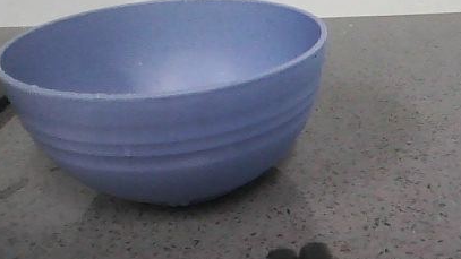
In this photo, of the speckled grey counter at (444, 172) and the light-blue ribbed bowl at (167, 94), the one closer to the camera is the light-blue ribbed bowl.
The estimated width of the light-blue ribbed bowl at (167, 94) is 12 cm.
In the real scene, the light-blue ribbed bowl at (167, 94) and the speckled grey counter at (444, 172) are separated by 15 cm, point to point.
